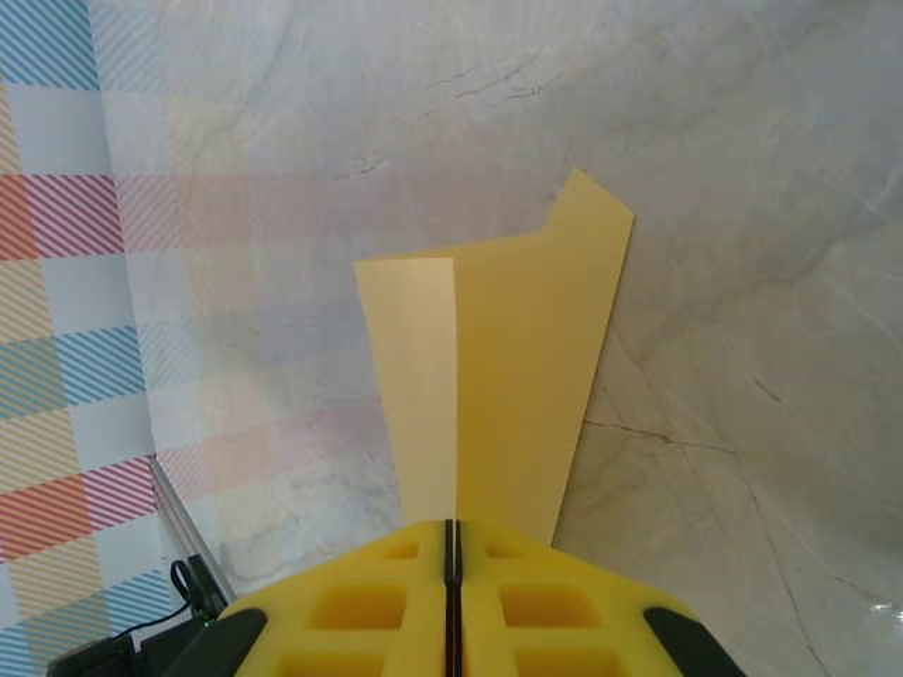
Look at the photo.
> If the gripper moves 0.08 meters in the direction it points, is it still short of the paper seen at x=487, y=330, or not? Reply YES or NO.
NO
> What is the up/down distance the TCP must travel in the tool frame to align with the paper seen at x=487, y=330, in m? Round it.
Up: 0.02 meters
